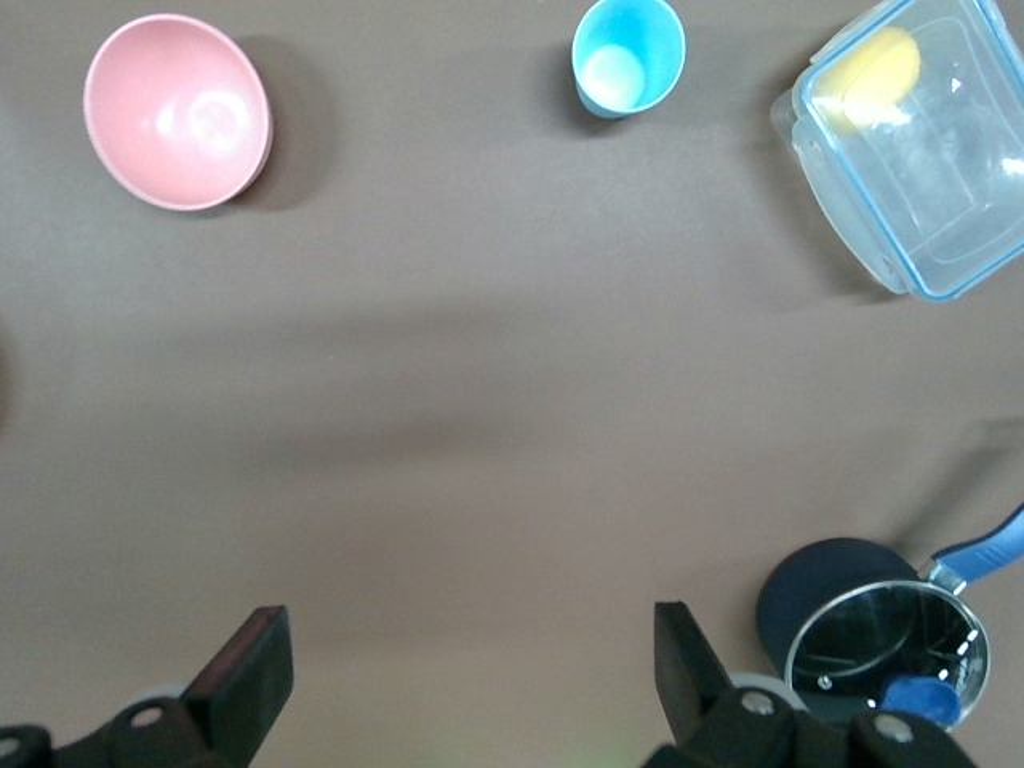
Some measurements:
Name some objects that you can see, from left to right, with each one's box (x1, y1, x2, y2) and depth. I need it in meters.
- pink bowl: [83, 14, 272, 211]; 0.498 m
- blue cup: [571, 0, 686, 118]; 0.484 m
- clear plastic container: [773, 0, 1024, 301]; 0.456 m
- yellow lemon: [813, 27, 922, 133]; 0.448 m
- blue plastic object: [882, 677, 962, 728]; 0.485 m

